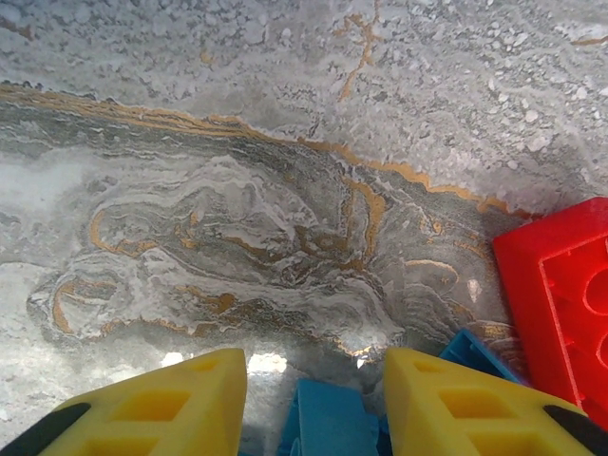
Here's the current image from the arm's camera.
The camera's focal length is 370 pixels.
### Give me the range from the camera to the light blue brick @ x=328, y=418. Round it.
10 cm

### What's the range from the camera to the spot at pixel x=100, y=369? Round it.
11 cm

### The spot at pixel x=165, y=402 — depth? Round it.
7 cm

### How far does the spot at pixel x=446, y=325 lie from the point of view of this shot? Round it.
11 cm

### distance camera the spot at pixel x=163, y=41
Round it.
9 cm

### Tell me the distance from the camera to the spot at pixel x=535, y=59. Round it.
10 cm

